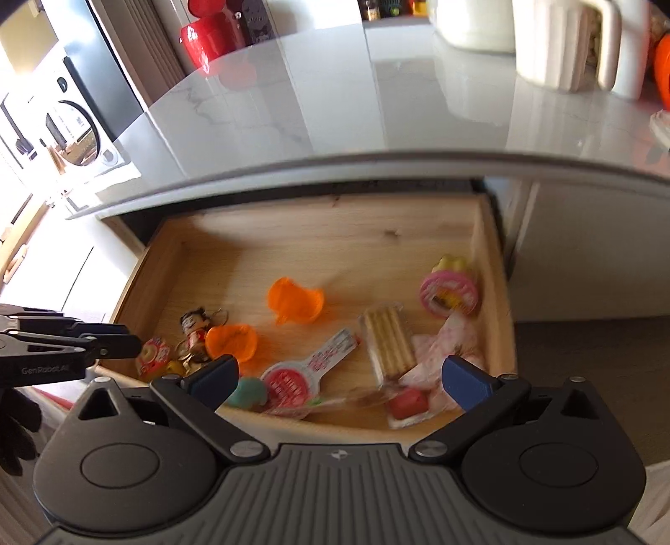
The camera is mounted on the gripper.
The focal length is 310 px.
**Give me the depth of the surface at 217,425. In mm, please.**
64 mm.

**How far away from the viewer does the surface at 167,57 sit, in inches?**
41.5 in.

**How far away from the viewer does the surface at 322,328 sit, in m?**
Roughly 0.311 m from the viewpoint.

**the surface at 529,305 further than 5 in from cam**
yep

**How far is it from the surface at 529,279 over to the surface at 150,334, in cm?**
~43.0 cm

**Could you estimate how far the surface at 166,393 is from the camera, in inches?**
Roughly 2.9 in from the viewpoint.

